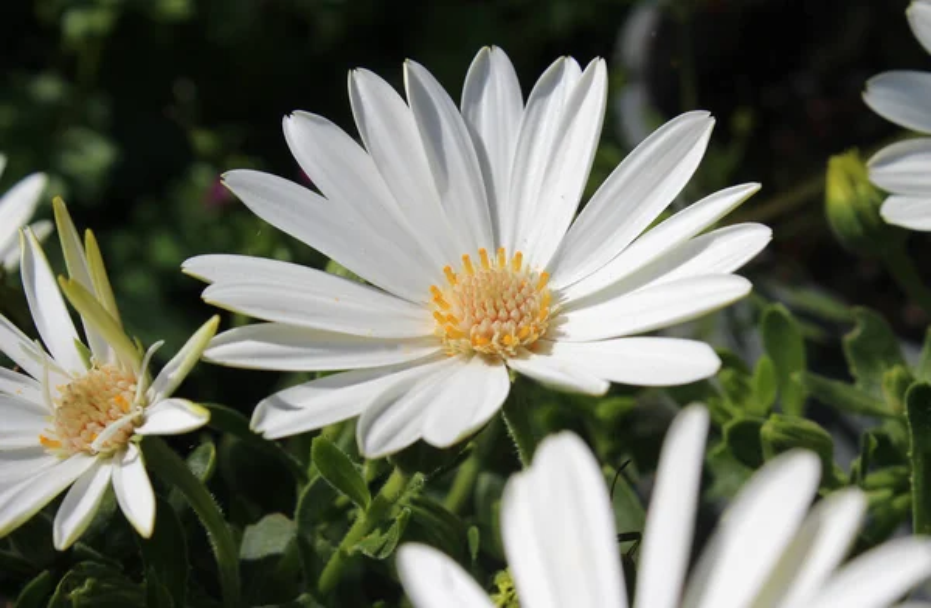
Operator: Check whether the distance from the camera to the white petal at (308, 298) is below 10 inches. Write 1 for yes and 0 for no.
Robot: 1
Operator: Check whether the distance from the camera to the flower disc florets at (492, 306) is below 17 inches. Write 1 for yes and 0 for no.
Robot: 1
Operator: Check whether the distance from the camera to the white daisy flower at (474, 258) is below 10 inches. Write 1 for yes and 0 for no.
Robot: 1
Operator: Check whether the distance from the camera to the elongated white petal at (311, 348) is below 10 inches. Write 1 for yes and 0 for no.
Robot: 1
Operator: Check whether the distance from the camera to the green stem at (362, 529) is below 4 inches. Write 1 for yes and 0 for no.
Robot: 0
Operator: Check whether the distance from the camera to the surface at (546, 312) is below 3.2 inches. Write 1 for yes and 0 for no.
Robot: 0
